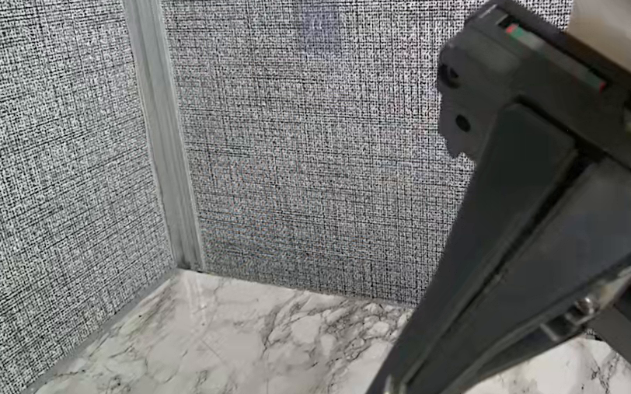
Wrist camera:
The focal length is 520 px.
Pixel (116, 168) is more remote from the camera than pixel (475, 84) by 25.9 in.
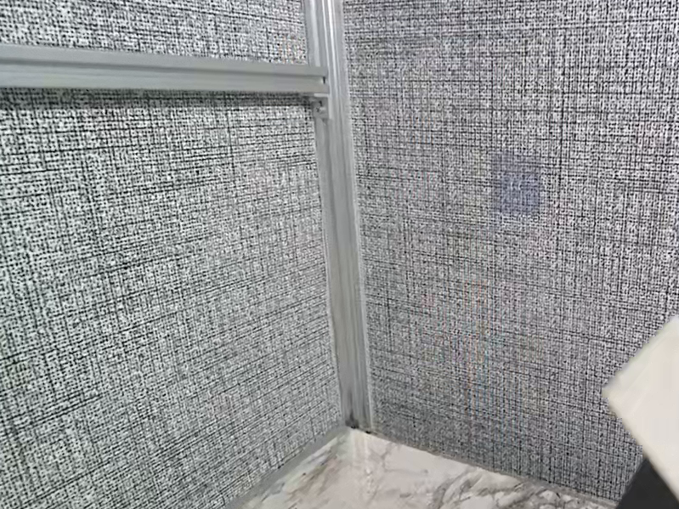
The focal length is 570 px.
Pixel (377, 322) is more remote from the camera than pixel (172, 138) by 7.6 in.
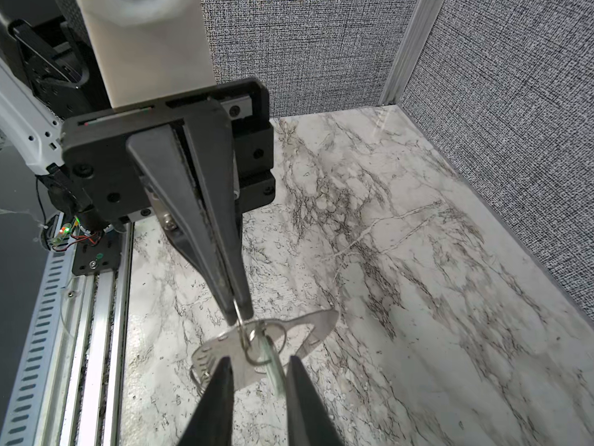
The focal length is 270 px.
Pixel (328, 75) is more remote from the camera than pixel (500, 370) by 12.8 in.
